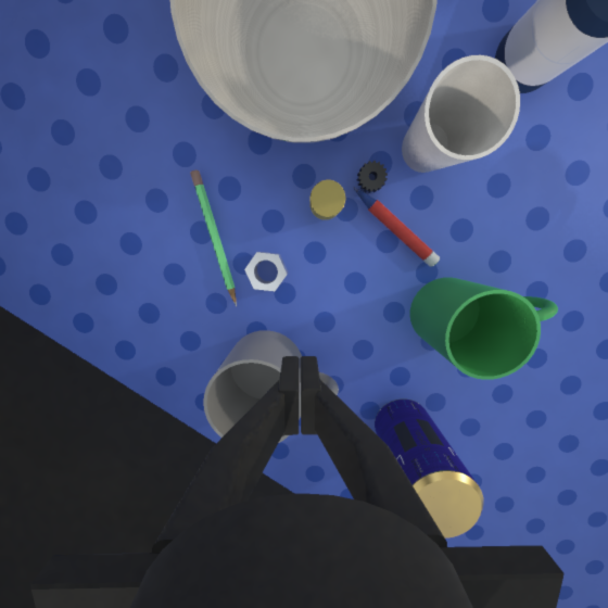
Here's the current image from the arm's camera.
Q1. In the actual world, the pencil at x=213, y=232 is how far from the marker at x=399, y=228?
A1. The distance separating the pencil at x=213, y=232 and the marker at x=399, y=228 is roughly 7.6 inches.

Q2. Now find how far the nut at x=256, y=277 is from the can at x=431, y=466.
A2. Taking depth into account, the can at x=431, y=466 and the nut at x=256, y=277 are 9.3 inches apart.

Q3. Report the depth value at the nut at x=256, y=277.
A3. The estimated depth of the nut at x=256, y=277 from the camera is 12.4 inches.

Q4. Give an estimate of the distance between pixel x=95, y=104 and the cylinder at x=327, y=200.
A4. The straight-line distance between pixel x=95, y=104 and the cylinder at x=327, y=200 is 10.0 inches.

Q5. please estimate depth for pixel x=338, y=146
A5. The depth of pixel x=338, y=146 is 11.9 inches.

Q6. So how far away from us is the can at x=431, y=466 in this picture?
A6. In this image, the depth of the can at x=431, y=466 is roughly 9.8 inches.

Q7. For the log: distance between the gear at x=378, y=176 and pixel x=279, y=328?
A7. The actual distance between the gear at x=378, y=176 and pixel x=279, y=328 is close to 7.6 inches.

